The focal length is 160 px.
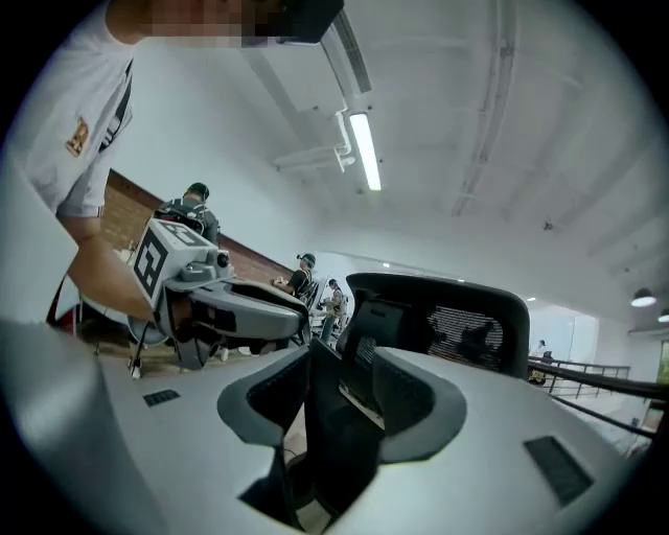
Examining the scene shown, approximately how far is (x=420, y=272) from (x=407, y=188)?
7.419 ft

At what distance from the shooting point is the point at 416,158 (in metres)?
2.744

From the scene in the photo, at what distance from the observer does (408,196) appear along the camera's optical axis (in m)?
3.870

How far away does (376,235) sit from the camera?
15.039ft

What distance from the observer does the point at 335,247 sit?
5067 mm

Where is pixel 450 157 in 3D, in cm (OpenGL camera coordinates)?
(229.9, 222.5, -237.5)

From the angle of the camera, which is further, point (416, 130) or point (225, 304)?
point (416, 130)

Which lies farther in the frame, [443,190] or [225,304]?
[443,190]

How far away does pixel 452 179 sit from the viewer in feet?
9.171

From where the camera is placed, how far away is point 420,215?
4.140 meters

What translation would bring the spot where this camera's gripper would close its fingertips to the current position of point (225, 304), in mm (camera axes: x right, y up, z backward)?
(-84, 23, -7)

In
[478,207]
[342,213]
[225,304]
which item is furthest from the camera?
[342,213]

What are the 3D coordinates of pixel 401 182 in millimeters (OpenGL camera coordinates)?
(1662, 2143, -3506)

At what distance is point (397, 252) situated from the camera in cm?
428.9

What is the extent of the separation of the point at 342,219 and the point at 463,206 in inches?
140.11

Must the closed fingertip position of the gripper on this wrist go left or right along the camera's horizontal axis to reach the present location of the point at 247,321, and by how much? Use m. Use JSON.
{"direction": "left", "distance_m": 0.066}

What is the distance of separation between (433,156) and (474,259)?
2827 millimetres

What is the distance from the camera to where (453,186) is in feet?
9.672

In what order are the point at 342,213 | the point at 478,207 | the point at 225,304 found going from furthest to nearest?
the point at 342,213, the point at 478,207, the point at 225,304

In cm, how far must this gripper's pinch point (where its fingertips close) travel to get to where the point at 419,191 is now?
455.7

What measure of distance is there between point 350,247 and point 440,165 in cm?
321.7

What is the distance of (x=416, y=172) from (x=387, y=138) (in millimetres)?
1068

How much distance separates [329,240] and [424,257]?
9.669 ft

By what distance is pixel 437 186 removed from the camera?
317.5 centimetres

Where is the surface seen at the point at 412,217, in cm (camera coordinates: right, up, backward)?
(224.1, 145.9, -423.3)
